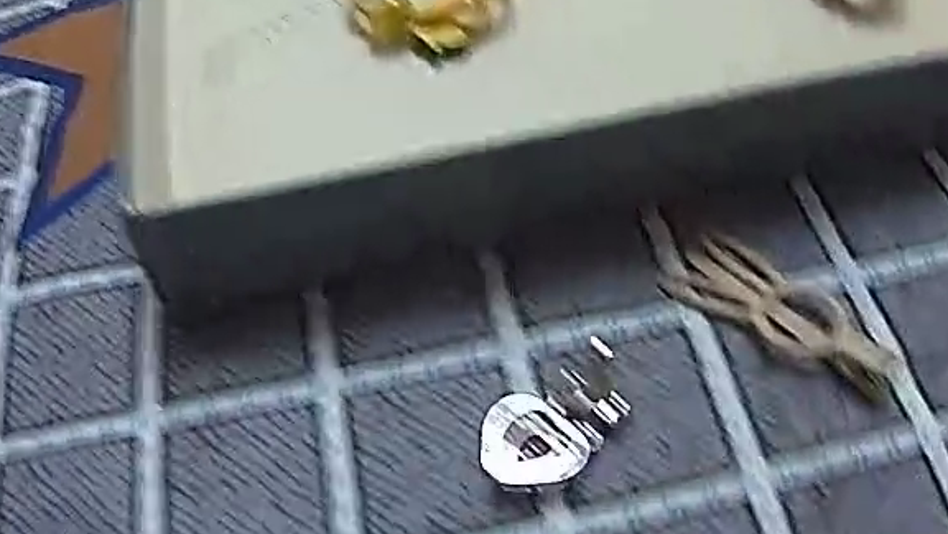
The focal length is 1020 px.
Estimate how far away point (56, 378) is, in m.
0.212
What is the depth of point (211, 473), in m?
0.197
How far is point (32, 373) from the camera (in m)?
0.213
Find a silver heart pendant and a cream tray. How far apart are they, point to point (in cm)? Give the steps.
Silver heart pendant: at (525, 444), depth ≈ 19.8 cm
Cream tray: at (662, 56), depth ≈ 27.1 cm
Gap across the image ≈ 9.9 cm
Depth gap = 27.1 - 19.8 = 7.3 cm
Total distance = √(gap across the image² + depth gap²) = √(9.9² + 7.3²) = 12.3 cm
